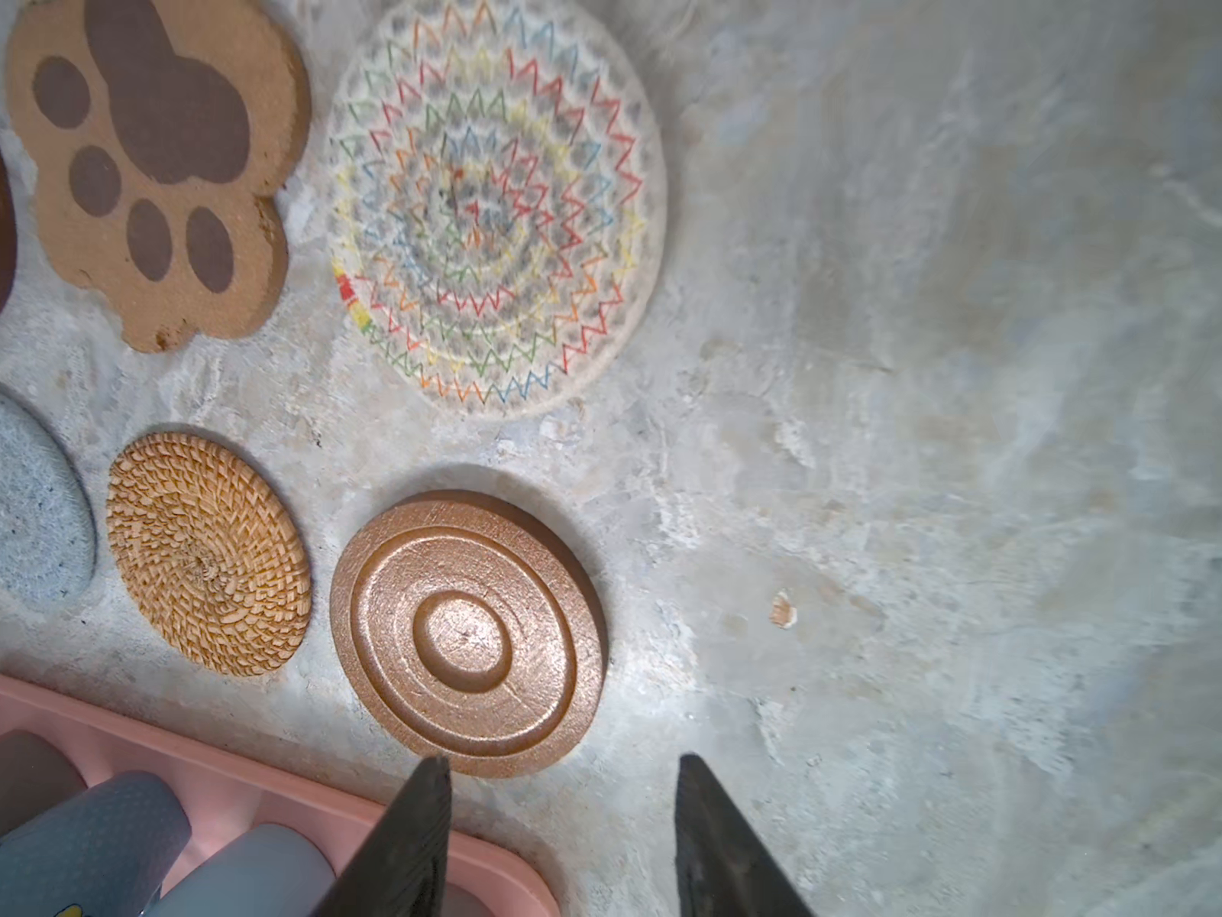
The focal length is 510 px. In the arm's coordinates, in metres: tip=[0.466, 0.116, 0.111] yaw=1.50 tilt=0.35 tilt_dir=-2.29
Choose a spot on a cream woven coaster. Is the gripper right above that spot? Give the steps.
Cream woven coaster: pixel (202, 533)
Spot straight below the gripper: (618, 579)
Offset right in the picture ≈ -0.177 m
Offset up in the picture ≈ 0.003 m
Picture right, in the arm's axes = (cos(yaw), sin(yaw)) = (cos(1.50), sin(1.50)) = (0.071, 0.997)
Picture up, in the arm's axes = (-sin(yaw), cos(yaw)) = (-0.997, 0.071)
Move = offset right · picture right + offset up · picture up = -0.177 · (0.071, 0.997) + 0.003 · (-0.997, 0.071) = (-0.016, -0.176) m
Goal = tip + move = (0.466, 0.116) + (-0.016, -0.176) = (0.450, -0.060) m
Distance to move = √((-0.016)² + (-0.176)²) = 0.177 m
Lined up (within 0.02 m)? 0.177 ≥ 0.02, so no
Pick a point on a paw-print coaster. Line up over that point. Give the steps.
Paw-print coaster: pixel (156, 93)
Spot straight below the gripper: (618, 579)
Offset right in the picture ≈ -0.150 m
Offset up in the picture ≈ 0.148 m
Picture right, in the arm's axes = (cos(yaw), sin(yaw)) = (cos(1.50), sin(1.50)) = (0.071, 0.997)
Picture up, in the arm's axes = (-sin(yaw), cos(yaw)) = (-0.997, 0.071)
Move = offset right · picture right + offset up · picture up = -0.150 · (0.071, 0.997) + 0.148 · (-0.997, 0.071) = (-0.158, -0.139) m
Goal = tip + move = (0.466, 0.116) + (-0.158, -0.139) = (0.308, -0.023) m
Distance to move = √((-0.158)² + (-0.139)²) = 0.210 m
Already lined up (within 0.02 m)? 0.210 ≥ 0.02, so no
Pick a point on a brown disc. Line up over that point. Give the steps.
Brown disc: pixel (467, 616)
Spot straight below the gripper: (618, 579)
Offset right in the picture ≈ -0.056 m
Offset up in the picture ≈ -0.019 m
Picture right, in the arm's axes = (cos(yaw), sin(yaw)) = (cos(1.50), sin(1.50)) = (0.071, 0.997)
Picture up, in the arm's axes = (-sin(yaw), cos(yaw)) = (-0.997, 0.071)
Move = offset right · picture right + offset up · picture up = -0.056 · (0.071, 0.997) + (-0.019) · (-0.997, 0.071) = (0.015, -0.057) m
Goal = tip + move = (0.466, 0.116) + (0.015, -0.057) = (0.481, 0.059) m
Distance to move = √(0.015² + (-0.057)²) = 0.059 m
Already lined up (within 0.02 m)? 0.059 ≥ 0.02, so no
